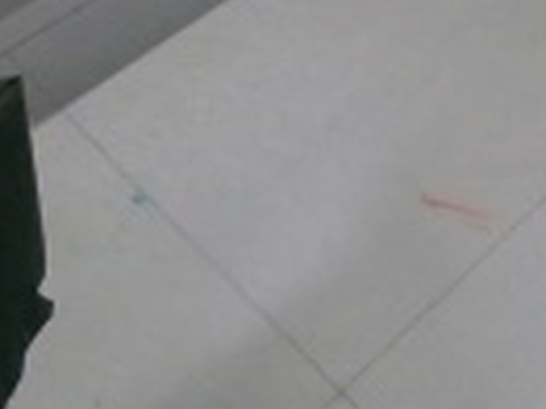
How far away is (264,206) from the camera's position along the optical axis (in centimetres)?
16.3

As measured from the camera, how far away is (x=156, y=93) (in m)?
0.175

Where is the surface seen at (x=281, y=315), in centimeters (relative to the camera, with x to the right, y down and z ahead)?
(0.2, 1.9, 15.3)

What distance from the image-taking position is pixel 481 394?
0.148 metres

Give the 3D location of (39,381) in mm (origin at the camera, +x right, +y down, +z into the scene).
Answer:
(-37, 28, 144)

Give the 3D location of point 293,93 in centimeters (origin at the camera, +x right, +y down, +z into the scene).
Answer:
(0.4, -2.1, 17.7)

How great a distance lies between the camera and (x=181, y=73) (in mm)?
178

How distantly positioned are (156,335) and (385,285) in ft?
0.132

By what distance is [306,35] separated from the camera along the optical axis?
0.185 metres

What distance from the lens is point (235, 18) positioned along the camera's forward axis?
0.186m

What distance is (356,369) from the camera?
0.488 feet

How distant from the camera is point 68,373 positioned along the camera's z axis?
0.476 ft

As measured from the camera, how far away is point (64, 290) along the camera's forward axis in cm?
15.2

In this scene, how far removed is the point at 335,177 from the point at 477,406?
49 mm
